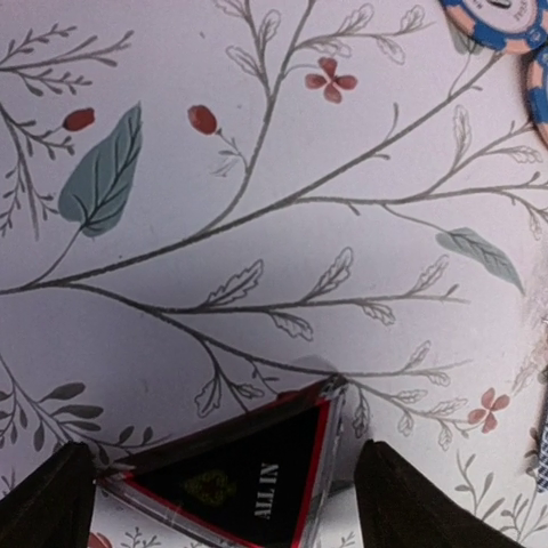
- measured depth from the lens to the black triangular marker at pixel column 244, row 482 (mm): 90
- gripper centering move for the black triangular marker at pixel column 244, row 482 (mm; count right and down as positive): [5, 1]
